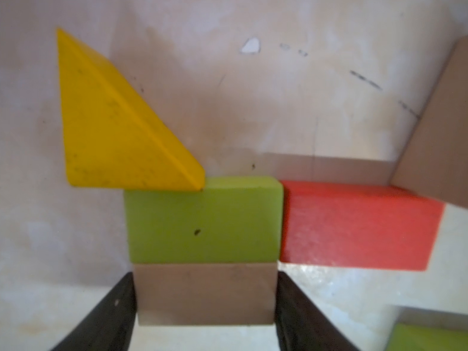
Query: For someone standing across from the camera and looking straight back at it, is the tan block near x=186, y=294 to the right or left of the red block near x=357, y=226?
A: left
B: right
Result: B
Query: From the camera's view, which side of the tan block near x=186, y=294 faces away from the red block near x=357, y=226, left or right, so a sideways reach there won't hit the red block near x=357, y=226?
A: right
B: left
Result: B
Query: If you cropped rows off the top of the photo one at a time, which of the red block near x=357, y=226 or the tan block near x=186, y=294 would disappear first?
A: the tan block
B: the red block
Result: B
